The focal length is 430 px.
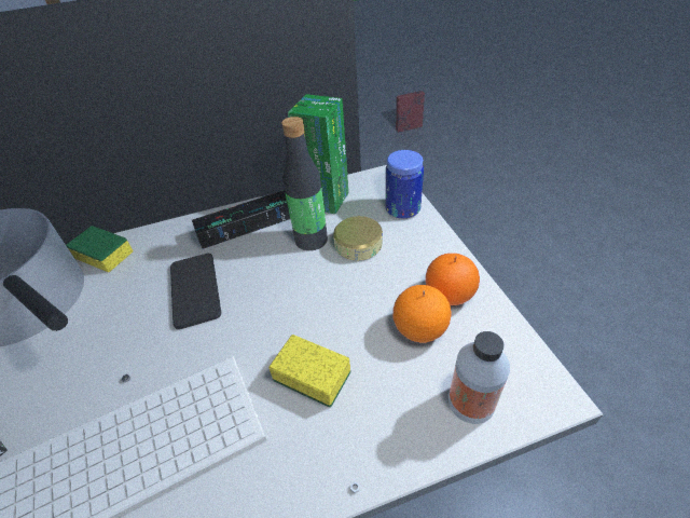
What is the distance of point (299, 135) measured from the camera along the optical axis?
62.7 cm

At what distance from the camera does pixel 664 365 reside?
1.444m

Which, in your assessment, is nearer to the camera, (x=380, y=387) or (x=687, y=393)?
(x=380, y=387)

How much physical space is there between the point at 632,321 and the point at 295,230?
143.3cm

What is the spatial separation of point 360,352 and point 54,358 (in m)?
0.453

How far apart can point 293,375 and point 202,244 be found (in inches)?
13.60

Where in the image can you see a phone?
[194, 291]

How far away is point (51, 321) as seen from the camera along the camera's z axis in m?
0.505

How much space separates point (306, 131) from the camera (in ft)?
2.379

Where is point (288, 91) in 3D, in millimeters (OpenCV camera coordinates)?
(-138, -408, 1050)

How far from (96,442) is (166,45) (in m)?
0.771

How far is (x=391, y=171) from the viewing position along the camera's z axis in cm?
74.8

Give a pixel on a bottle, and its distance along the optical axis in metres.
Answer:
(479,378), 0.465 metres

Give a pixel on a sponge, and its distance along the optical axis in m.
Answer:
[99,248], 0.755 m

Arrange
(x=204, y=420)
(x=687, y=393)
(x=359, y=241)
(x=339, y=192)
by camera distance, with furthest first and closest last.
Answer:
(x=687, y=393), (x=339, y=192), (x=359, y=241), (x=204, y=420)

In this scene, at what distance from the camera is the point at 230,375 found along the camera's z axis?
581mm

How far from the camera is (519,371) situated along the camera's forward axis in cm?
57.5

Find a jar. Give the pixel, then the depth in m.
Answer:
(403, 183), 0.751 m

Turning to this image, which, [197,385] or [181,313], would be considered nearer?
[197,385]

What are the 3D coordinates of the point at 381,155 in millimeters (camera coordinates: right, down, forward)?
(207, -589, 2470)

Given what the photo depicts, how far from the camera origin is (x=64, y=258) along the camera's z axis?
2.277ft
